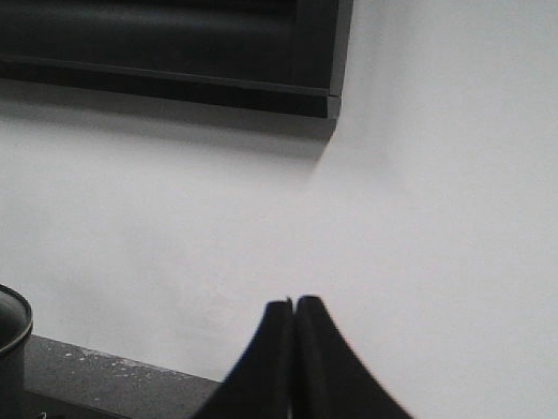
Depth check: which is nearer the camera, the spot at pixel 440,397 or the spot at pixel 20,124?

Of the spot at pixel 440,397 and the spot at pixel 20,124, nearest the camera position is the spot at pixel 440,397.

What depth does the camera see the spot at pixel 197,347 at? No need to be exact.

The scene depth at the spot at pixel 197,347 is 596 millimeters.

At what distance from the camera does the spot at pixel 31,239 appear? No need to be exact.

Relative to the camera, the spot at pixel 31,239 sits at a depth of 633 millimeters.

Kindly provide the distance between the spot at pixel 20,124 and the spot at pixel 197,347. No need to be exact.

A string stretched from the spot at pixel 20,124 to the spot at pixel 197,347 would measure 322 millimeters.

